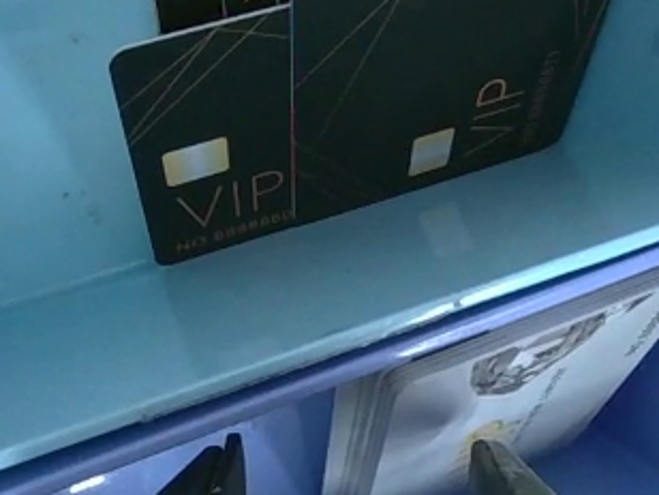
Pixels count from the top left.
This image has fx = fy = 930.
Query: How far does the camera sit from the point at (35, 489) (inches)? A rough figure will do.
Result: 4 inches.
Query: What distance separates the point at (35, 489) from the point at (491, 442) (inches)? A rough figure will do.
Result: 3 inches.
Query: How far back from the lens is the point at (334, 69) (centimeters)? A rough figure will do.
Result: 15 centimeters.
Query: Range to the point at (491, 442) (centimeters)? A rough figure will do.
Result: 15 centimeters.
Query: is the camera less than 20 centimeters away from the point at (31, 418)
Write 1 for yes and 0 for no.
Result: 1
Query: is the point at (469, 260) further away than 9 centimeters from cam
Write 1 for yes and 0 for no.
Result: 1
